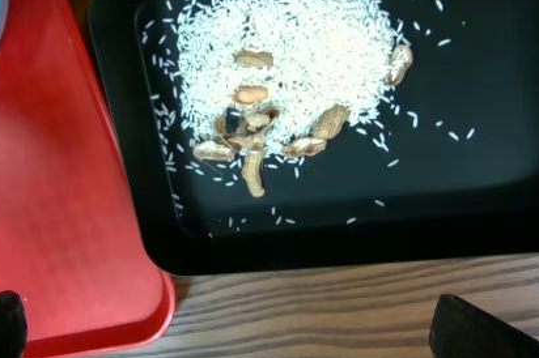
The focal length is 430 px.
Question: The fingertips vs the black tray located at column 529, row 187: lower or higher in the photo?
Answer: lower

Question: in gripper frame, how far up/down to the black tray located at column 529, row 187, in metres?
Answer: down 0.046

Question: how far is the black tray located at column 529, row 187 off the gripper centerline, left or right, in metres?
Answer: right 0.175

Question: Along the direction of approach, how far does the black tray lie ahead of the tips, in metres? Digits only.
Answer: 0.146

